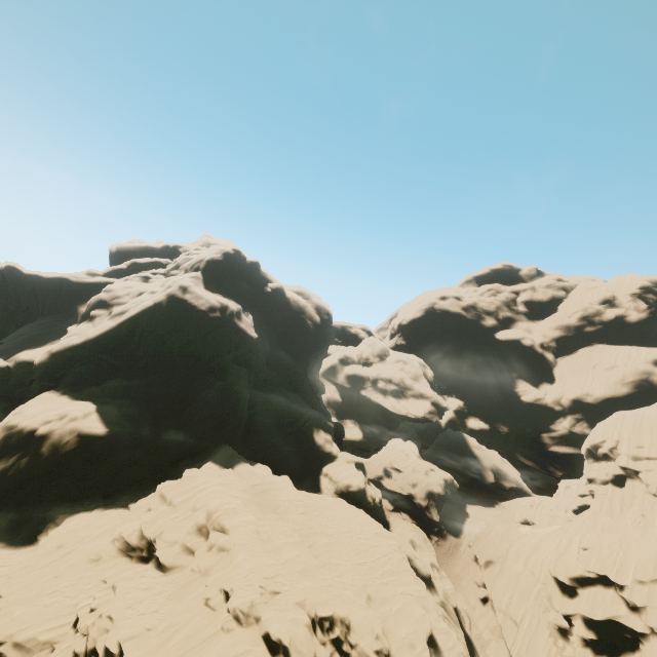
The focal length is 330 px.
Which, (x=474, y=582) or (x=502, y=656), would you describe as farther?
(x=474, y=582)

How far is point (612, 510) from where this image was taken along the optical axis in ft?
154

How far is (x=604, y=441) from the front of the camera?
53.1 m

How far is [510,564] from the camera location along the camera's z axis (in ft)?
140

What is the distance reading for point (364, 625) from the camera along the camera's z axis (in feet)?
69.4

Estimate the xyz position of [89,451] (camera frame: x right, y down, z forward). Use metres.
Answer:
(-21.86, 11.24, 30.09)

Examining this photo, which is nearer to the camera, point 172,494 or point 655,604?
point 172,494

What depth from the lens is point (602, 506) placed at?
48812 mm

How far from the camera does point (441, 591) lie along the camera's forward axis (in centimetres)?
3638

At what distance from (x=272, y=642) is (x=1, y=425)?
29.8 m

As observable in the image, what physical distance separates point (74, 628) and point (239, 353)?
3412 centimetres

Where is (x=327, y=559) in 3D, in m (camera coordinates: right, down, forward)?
(-0.04, 18.39, 26.09)

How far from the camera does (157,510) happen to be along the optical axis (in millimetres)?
25531

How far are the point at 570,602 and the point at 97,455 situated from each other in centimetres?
5060

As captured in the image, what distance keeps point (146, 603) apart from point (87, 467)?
1665 cm

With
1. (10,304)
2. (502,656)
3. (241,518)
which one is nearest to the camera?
(241,518)

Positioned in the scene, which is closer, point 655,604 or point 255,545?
point 255,545

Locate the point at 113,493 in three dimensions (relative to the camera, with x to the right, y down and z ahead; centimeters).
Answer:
(-2018, 1546, 3083)

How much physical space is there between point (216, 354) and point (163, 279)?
18.6m

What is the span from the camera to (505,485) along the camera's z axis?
234 feet

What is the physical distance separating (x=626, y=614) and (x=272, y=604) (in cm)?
3463

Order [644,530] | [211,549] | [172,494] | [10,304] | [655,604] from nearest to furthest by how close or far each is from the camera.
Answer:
[211,549] → [172,494] → [655,604] → [644,530] → [10,304]

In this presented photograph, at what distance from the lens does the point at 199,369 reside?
44.0m
